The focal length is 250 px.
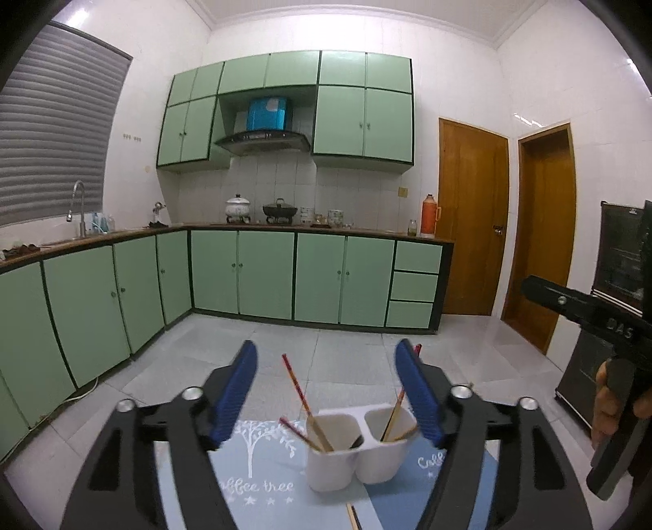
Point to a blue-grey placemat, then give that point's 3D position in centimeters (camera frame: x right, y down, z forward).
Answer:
[261,469], at (-10.4, 30.9, 30.3)

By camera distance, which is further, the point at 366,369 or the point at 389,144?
the point at 389,144

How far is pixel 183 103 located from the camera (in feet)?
5.510

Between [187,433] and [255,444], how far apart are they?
389 mm

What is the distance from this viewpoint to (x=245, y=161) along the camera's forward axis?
2233mm

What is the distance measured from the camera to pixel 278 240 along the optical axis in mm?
1850

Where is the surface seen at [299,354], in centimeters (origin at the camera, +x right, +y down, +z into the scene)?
(-18.0, 51.4, 160.5)

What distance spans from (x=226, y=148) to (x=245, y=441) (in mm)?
2284

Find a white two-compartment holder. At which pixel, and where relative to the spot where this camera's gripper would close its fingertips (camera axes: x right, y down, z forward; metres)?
[351,461], offset (0.032, 0.200, 0.123)

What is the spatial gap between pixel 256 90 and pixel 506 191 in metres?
2.691

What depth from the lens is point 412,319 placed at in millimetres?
1921

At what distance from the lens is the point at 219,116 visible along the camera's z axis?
180.2 cm

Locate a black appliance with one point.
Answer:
[620, 253]

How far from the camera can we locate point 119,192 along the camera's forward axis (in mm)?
1458

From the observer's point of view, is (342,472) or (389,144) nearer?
(342,472)

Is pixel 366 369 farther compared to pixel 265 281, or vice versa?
pixel 265 281

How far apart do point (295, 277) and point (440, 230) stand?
1494 millimetres

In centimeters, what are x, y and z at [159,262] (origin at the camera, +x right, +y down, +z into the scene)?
(-120.6, -10.2, 151.5)

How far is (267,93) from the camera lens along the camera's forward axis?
1.730 m

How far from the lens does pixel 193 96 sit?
165.9cm
